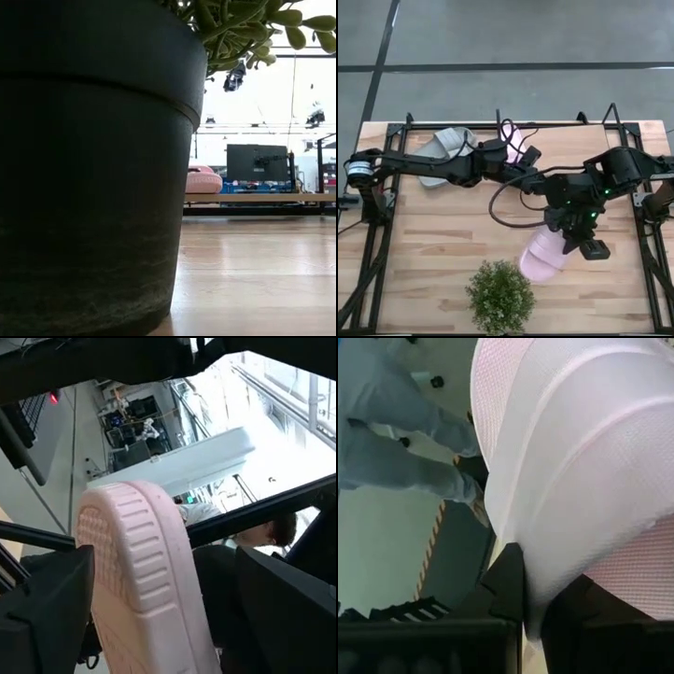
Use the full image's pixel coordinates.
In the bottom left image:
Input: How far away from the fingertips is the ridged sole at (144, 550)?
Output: Roughly 0.012 meters
